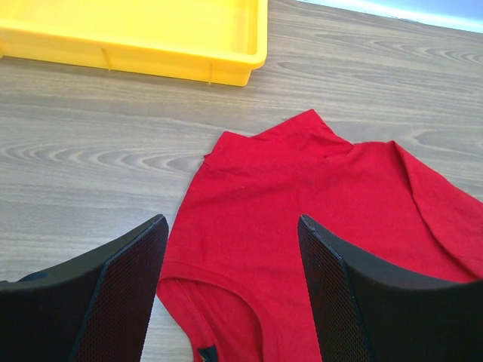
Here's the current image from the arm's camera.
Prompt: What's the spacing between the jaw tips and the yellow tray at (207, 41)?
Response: 35.1cm

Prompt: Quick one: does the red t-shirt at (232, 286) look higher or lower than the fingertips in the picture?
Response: lower

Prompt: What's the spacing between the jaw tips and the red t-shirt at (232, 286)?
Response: 17.1cm

